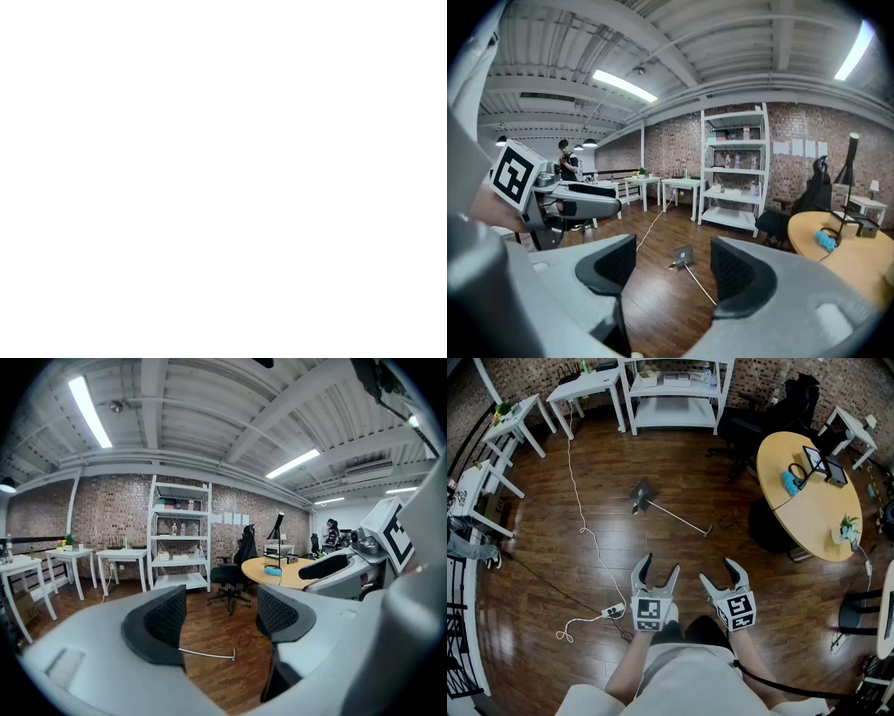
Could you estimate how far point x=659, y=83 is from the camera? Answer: around 6.3 ft
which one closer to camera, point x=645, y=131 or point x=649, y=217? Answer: point x=649, y=217
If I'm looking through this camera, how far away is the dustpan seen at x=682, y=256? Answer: around 3.4 ft
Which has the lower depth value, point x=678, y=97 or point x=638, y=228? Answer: point x=638, y=228
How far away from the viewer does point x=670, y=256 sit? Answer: around 3.5 ft
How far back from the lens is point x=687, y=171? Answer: around 7.9 ft
